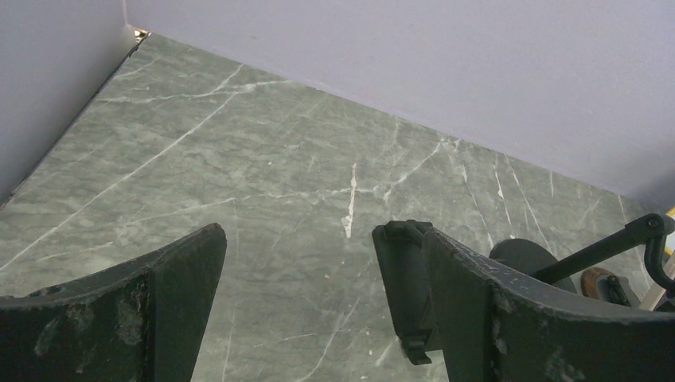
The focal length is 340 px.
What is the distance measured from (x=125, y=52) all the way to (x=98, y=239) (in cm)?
25.4

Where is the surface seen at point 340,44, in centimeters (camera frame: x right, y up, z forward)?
(0.5, 19.0, 44.0)

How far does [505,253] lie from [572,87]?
10.08 inches

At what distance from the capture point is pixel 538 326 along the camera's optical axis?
6.4cm

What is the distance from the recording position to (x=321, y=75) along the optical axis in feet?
1.54

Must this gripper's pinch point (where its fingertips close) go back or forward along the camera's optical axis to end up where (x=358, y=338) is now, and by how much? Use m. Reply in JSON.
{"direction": "forward", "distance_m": 0.145}

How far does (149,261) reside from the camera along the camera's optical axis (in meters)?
0.10

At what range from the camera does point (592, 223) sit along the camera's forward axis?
52.1 centimetres

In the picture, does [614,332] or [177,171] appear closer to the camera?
[614,332]

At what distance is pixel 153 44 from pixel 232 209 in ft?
0.83

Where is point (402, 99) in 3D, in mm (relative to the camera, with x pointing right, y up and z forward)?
(94, 134, 490)

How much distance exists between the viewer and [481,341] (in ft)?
0.29

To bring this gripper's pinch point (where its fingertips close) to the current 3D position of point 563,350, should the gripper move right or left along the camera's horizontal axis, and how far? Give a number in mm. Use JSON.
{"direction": "right", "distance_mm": 44}

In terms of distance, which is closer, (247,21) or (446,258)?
(446,258)

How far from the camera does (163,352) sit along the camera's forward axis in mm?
97

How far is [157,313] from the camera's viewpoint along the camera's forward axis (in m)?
0.09

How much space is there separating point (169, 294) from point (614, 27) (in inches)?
20.80

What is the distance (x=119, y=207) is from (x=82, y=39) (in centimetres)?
19.1

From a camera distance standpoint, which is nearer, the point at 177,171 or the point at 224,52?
the point at 177,171

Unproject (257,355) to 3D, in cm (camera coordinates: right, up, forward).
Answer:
(-6.0, -12.4, 26.0)

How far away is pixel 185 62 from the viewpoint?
41.8 centimetres

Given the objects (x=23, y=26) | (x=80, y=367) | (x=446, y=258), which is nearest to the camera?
(x=80, y=367)

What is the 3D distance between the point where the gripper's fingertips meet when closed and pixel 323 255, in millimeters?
185

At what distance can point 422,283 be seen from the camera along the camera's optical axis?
1.115ft

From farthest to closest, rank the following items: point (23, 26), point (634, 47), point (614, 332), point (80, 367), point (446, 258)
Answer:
point (634, 47) > point (23, 26) > point (446, 258) > point (80, 367) > point (614, 332)

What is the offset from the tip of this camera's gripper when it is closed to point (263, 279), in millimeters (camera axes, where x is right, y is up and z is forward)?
(-57, -57, 146)

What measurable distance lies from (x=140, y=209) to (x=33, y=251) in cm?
7.6
